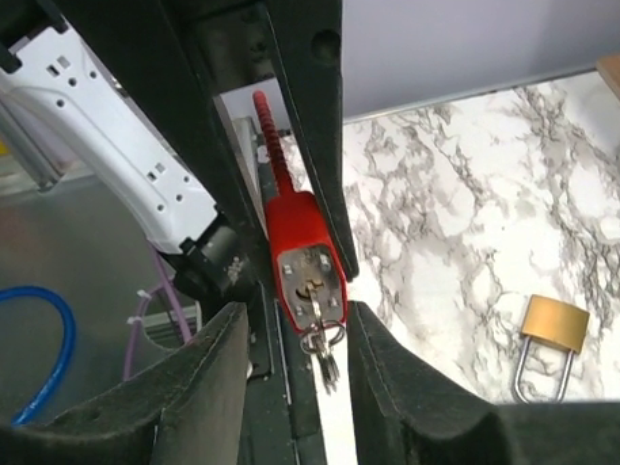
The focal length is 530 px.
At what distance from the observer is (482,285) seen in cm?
56.7

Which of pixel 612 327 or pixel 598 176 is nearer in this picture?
pixel 612 327

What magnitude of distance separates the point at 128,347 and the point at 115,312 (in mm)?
52

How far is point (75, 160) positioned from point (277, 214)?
704mm

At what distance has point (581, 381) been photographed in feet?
1.61

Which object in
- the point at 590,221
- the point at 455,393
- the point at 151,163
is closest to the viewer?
the point at 455,393

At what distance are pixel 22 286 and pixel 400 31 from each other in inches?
22.80

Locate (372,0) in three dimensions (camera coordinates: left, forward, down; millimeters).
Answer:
(-77, 656, -285)

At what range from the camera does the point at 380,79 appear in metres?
0.75

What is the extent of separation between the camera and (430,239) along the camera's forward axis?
2.004ft

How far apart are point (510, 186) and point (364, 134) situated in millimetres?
204

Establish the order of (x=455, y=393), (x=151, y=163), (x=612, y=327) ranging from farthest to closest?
1. (x=612, y=327)
2. (x=151, y=163)
3. (x=455, y=393)

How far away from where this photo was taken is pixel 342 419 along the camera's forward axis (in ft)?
1.67

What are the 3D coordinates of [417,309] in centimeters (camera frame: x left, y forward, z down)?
(-11.4, 56.2, 8.2)

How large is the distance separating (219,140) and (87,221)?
2.043 feet

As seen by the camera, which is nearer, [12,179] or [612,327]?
[612,327]

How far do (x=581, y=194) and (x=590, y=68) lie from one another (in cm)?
23.0

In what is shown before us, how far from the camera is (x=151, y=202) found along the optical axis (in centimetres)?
44.3

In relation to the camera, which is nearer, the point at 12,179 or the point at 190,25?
the point at 190,25

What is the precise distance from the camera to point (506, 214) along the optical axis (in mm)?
613

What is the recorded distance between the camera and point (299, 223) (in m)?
0.15

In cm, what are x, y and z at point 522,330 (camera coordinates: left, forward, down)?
(-21.0, 51.8, 9.6)

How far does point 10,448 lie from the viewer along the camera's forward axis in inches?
1.41
